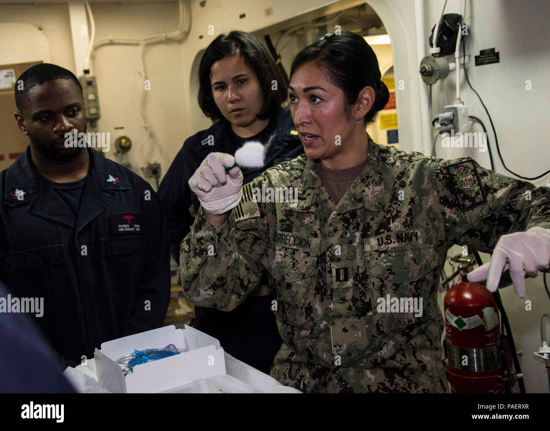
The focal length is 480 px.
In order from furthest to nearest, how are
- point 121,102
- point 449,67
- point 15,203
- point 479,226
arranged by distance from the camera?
point 121,102, point 449,67, point 15,203, point 479,226

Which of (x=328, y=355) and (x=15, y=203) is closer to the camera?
(x=328, y=355)

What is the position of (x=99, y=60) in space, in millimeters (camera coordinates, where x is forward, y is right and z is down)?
(2607, -950, -836)

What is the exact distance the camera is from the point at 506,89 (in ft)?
4.98

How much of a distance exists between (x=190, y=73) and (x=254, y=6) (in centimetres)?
52

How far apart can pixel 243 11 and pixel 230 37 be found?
3.10ft

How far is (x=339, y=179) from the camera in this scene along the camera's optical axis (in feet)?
3.84

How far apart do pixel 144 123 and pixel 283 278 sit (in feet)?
6.24

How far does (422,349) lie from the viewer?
3.46 ft

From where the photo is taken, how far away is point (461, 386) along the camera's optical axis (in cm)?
152

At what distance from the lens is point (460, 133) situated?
1.66 metres

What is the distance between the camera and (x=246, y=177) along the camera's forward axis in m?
1.51

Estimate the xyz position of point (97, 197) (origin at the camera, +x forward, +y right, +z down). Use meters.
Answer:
(1.36, -0.50, -0.05)

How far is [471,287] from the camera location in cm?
155

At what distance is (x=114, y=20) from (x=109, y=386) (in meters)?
2.19

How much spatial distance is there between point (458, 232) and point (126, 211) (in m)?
0.90

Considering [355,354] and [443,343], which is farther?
[443,343]

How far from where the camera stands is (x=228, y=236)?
39.8 inches

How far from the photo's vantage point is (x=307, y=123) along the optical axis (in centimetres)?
109

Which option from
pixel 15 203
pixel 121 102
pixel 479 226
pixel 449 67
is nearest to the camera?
pixel 479 226

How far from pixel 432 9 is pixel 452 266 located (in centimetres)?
91

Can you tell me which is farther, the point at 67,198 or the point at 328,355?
the point at 67,198

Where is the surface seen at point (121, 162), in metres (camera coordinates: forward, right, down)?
(2.77, -0.88, -0.30)
